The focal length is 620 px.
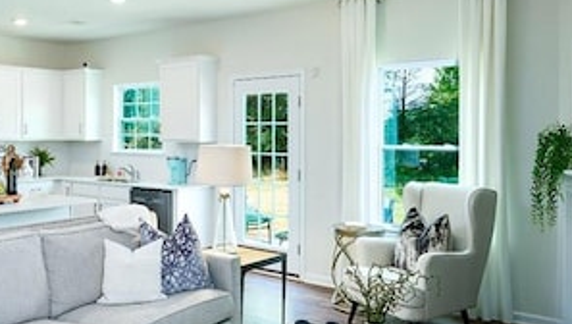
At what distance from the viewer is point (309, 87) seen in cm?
598

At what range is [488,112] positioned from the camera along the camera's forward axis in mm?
4982

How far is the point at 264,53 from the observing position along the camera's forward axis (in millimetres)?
6241

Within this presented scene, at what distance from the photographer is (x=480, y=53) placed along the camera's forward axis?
5.02 meters

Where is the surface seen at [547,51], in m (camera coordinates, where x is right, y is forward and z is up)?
(1.81, 4.92, 0.76)

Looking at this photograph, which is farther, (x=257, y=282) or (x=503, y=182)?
(x=257, y=282)

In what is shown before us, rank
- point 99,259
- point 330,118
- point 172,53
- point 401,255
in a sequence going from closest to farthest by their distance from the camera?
point 99,259 < point 401,255 < point 330,118 < point 172,53

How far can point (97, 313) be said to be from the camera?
297 cm

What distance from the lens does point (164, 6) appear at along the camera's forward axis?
5.80 m

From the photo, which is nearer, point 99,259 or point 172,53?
point 99,259

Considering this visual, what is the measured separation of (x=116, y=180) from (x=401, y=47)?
3.45 m

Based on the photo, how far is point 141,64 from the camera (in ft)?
23.7

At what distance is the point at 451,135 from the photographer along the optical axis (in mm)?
5433

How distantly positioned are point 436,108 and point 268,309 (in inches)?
84.6

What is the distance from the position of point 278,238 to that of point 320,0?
2.28 metres

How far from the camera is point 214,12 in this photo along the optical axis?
615 cm

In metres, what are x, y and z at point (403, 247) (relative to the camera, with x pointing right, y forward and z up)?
(0.79, 4.52, -0.61)

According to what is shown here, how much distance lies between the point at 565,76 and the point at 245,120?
2851 mm

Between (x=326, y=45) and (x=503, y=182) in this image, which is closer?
(x=503, y=182)

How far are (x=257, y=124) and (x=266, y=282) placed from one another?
1599 millimetres

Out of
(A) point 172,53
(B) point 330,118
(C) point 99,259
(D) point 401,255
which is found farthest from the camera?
(A) point 172,53

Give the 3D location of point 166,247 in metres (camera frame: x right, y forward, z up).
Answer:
(-0.67, 3.41, -0.48)

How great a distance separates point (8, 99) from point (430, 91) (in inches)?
180
